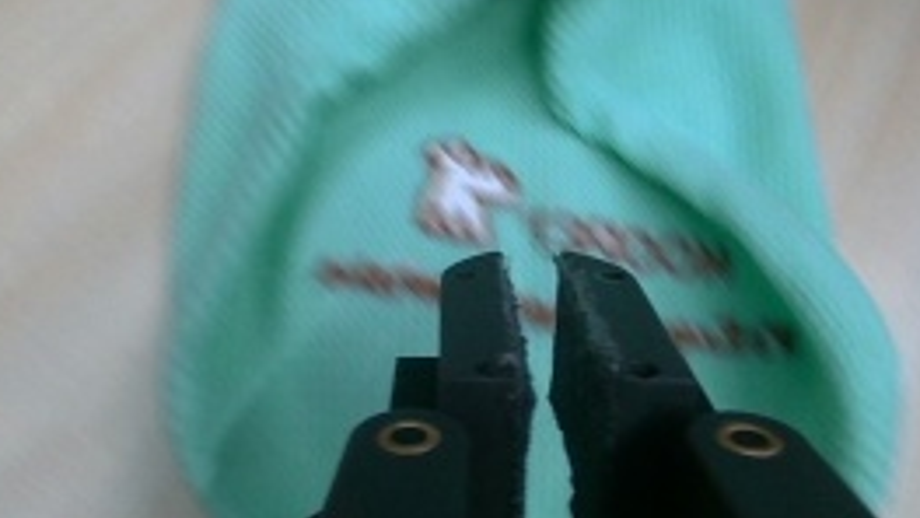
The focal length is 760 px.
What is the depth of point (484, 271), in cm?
9.3
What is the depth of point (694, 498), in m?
0.07
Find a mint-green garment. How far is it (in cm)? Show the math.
Pixel: (508, 85)
Opposite edges: (183, 201), (823, 201)
Span in the image = 823 - 183 = 640 px
Actual span ≈ 14.0 cm
Depth = focal length × actual span / span in the image = 760 × 14.0 / 640 = 16.6 cm
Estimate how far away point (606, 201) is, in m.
0.16
